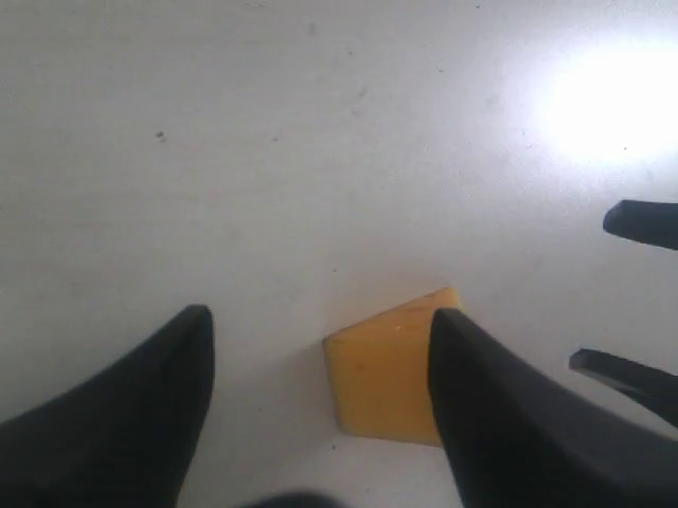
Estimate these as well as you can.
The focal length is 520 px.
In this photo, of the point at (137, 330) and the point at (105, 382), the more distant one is the point at (137, 330).
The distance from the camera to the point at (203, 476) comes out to 141 mm.
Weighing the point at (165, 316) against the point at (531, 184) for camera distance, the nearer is the point at (165, 316).
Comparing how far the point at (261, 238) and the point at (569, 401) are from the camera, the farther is the point at (261, 238).
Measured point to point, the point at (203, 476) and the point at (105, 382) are 74 mm apart.
